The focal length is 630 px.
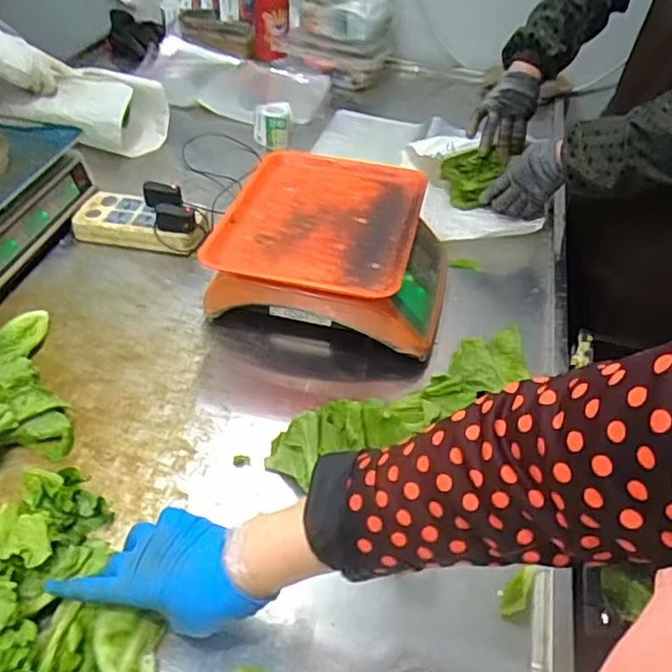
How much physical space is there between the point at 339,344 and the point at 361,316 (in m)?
0.066

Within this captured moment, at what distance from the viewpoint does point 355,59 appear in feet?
4.169

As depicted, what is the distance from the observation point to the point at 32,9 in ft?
5.325

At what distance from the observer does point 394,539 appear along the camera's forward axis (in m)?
0.390

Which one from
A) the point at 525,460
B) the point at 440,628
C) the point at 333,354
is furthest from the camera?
the point at 333,354

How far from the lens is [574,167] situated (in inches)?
33.87

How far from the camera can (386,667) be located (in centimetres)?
51.2

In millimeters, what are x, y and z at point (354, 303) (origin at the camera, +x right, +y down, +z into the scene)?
(21, -37, 705)

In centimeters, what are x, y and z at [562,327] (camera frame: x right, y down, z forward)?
(33.6, -1.3, 92.7)

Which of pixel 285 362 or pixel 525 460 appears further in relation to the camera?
pixel 285 362

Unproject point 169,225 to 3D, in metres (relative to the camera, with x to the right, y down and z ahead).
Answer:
(-0.232, -0.154, 0.872)

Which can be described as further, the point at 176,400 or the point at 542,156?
the point at 542,156

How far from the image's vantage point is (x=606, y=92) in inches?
52.81

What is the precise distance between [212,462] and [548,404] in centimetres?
40.8

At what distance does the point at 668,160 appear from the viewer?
775mm

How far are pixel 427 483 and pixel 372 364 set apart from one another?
393 mm

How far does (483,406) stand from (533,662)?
0.280 metres

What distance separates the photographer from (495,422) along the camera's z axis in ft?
1.176

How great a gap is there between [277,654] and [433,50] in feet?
4.446

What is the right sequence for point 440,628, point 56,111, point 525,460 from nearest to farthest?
1. point 525,460
2. point 440,628
3. point 56,111

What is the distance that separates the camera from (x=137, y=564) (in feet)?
1.582

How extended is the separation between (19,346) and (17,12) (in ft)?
4.356

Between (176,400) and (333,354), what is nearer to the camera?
(176,400)
